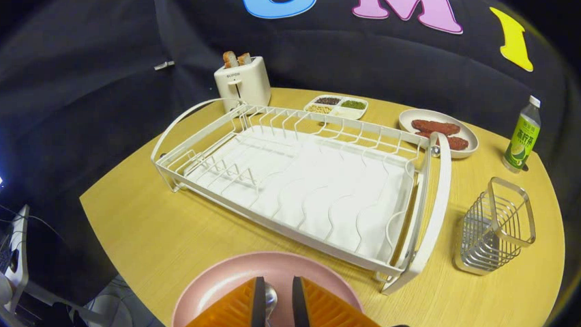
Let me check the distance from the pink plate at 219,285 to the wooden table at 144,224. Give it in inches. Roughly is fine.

~8 inches

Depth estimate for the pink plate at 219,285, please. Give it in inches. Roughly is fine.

Approximately 8 inches.

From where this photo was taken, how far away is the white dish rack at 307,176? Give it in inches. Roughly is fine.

Its depth is about 14 inches.

